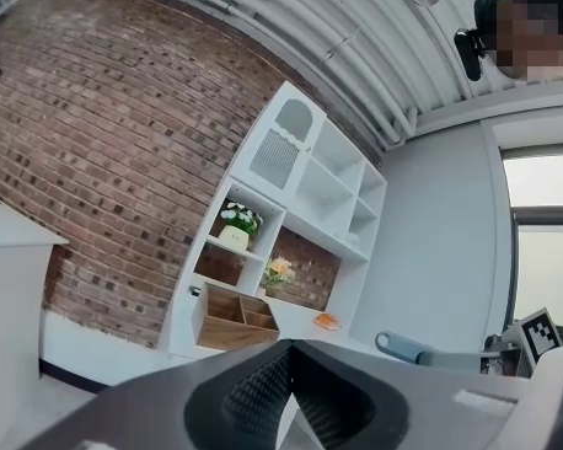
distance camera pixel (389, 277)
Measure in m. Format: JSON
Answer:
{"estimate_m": 1.243}
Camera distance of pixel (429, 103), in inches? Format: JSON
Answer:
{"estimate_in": 56.5}
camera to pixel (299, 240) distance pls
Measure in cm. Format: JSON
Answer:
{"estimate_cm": 127.0}
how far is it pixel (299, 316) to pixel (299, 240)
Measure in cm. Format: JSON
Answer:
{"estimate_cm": 51.4}
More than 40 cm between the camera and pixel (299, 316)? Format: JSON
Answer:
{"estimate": true}
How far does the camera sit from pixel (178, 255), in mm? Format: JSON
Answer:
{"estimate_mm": 891}
